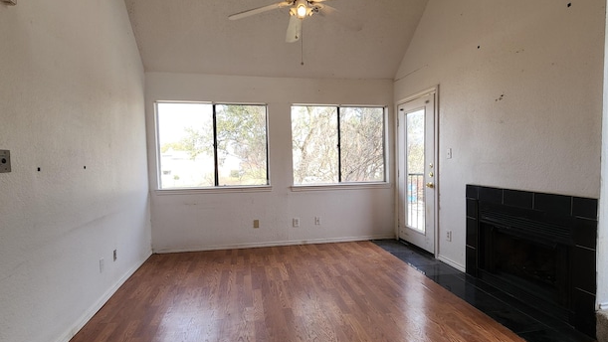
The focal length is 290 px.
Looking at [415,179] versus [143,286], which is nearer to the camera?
[143,286]

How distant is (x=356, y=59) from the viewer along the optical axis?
413 cm

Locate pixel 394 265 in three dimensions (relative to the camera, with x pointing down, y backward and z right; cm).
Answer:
(110, -341, 105)

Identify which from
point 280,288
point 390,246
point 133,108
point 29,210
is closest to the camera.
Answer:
point 29,210

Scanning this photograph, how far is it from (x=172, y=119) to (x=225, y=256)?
1994 mm

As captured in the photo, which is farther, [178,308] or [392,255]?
[392,255]

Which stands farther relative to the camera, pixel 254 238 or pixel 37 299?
pixel 254 238

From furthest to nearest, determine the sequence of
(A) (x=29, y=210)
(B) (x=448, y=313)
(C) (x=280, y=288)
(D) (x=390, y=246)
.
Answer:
1. (D) (x=390, y=246)
2. (C) (x=280, y=288)
3. (B) (x=448, y=313)
4. (A) (x=29, y=210)

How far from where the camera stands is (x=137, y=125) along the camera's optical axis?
11.8 feet

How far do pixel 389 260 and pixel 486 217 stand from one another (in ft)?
3.96

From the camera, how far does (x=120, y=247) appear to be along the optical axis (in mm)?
3015

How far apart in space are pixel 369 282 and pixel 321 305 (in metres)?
0.68

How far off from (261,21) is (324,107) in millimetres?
1505

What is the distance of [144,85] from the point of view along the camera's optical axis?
152 inches

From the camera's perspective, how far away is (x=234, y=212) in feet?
13.6

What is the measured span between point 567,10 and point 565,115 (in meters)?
0.74

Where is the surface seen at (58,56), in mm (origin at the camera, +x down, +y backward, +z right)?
(-809, -2054, -1730)

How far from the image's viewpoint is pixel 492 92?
2738mm

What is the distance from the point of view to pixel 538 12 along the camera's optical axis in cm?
229

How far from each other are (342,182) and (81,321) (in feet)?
11.0

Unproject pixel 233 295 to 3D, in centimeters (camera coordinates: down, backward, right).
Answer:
(115, -271, -65)

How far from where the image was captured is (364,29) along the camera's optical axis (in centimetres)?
376

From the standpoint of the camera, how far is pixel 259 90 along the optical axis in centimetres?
414
